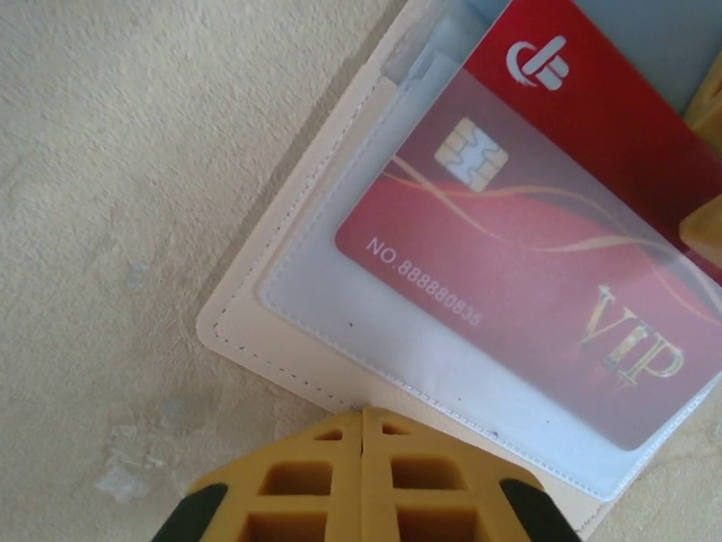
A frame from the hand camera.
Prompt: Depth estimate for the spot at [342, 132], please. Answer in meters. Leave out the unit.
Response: 0.079

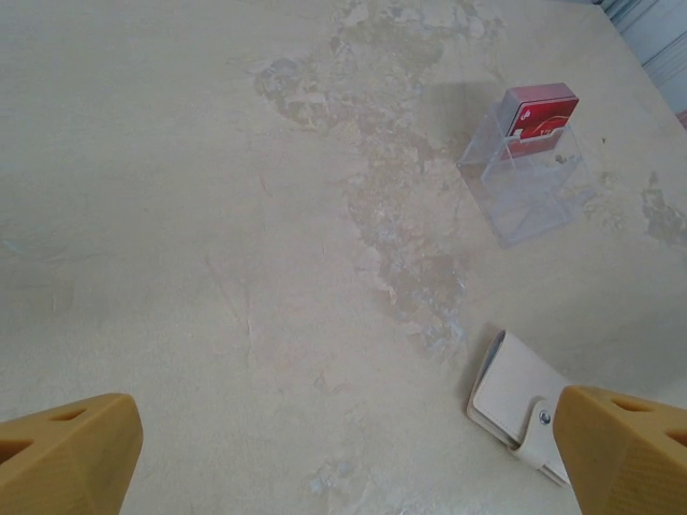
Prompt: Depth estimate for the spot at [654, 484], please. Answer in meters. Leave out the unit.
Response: 0.066

